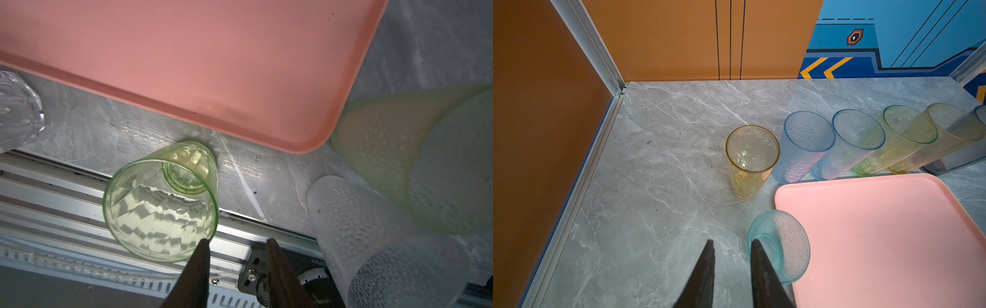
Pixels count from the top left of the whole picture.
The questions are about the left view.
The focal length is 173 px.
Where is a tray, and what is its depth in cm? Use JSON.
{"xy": [213, 67], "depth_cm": 15.9}
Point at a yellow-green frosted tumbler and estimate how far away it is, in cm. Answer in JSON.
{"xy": [416, 159], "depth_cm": 8.4}
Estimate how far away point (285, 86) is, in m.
0.17
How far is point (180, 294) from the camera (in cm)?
6.1
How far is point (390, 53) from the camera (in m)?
0.16
